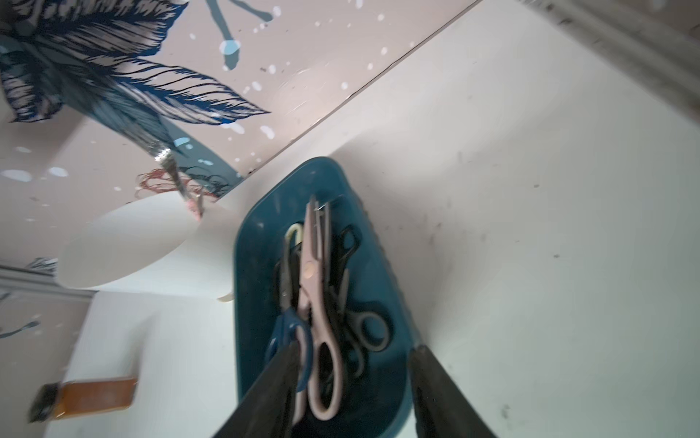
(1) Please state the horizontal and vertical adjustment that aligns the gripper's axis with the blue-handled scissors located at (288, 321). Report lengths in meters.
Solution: left 0.060m / down 0.098m
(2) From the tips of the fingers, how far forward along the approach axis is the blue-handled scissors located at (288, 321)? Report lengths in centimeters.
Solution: 10.3cm
